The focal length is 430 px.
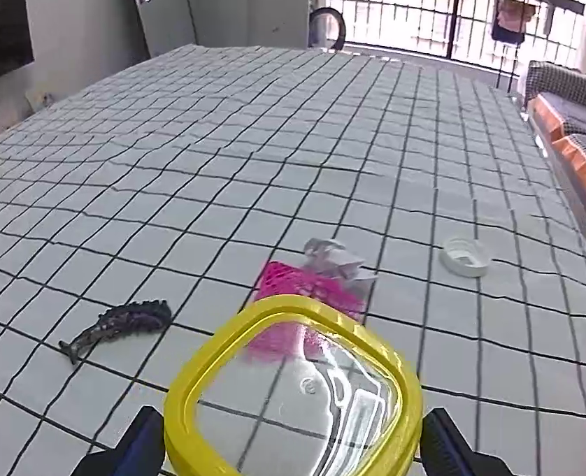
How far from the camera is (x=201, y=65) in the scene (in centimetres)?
84.8

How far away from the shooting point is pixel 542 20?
9.903 feet

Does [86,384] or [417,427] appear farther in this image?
[86,384]

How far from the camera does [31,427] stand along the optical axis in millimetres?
193

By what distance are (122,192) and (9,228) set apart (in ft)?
0.400

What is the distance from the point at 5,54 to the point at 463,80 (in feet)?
4.852

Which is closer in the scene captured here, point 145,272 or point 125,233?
point 145,272

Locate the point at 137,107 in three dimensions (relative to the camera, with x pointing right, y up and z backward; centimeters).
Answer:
(-24.1, 21.2, -62.3)

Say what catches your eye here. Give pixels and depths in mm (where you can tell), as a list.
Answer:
- white cap (466, 256): 326 mm
- dark hair clip (119, 328): 249 mm
- checked table (224, 170): 434 mm
- yellow-rimmed clear lid (294, 429)

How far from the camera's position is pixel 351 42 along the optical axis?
11.997ft

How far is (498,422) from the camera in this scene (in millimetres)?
205

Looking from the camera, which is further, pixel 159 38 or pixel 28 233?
pixel 159 38

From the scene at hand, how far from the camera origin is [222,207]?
37.6 cm

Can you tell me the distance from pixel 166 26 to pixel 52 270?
2.087m

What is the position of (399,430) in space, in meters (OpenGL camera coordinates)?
(0.028, -0.048, -0.099)

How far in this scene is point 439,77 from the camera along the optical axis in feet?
2.760

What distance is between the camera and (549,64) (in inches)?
86.48

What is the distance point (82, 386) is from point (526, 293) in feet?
1.041
